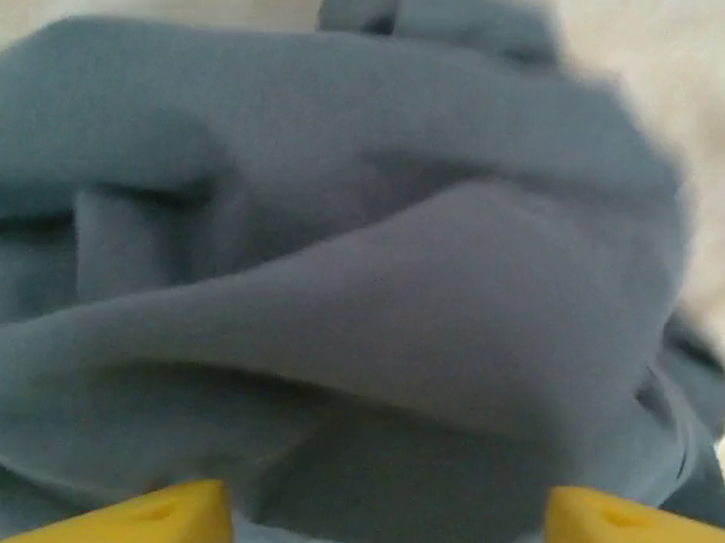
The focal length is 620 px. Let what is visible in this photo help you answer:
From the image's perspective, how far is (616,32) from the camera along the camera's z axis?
27.1cm

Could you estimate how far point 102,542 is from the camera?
0.238ft

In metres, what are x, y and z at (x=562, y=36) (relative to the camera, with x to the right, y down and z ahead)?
(0.088, -0.103, 0.269)

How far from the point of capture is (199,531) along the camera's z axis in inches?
3.14

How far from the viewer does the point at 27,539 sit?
7.3 cm

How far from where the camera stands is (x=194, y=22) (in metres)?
0.258

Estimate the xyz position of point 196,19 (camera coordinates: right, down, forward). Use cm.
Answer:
(-6.8, -10.4, 25.9)

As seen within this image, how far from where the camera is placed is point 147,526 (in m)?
0.076

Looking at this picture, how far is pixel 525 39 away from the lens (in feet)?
0.852

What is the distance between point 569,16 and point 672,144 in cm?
7.3

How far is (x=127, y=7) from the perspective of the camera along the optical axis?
0.258 meters

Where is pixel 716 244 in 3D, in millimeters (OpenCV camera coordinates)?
(152, -11, 258)

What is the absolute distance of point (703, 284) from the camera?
0.836 feet
